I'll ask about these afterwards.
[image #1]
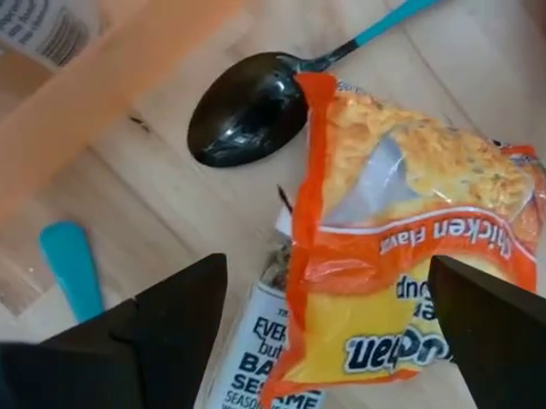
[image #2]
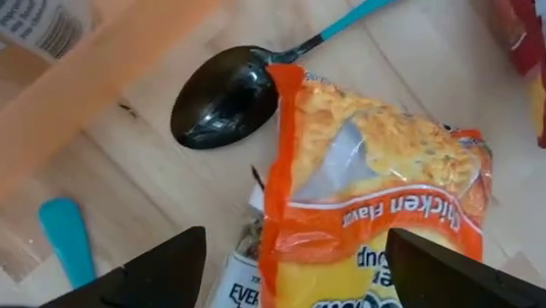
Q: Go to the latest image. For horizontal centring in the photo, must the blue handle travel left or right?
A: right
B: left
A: A
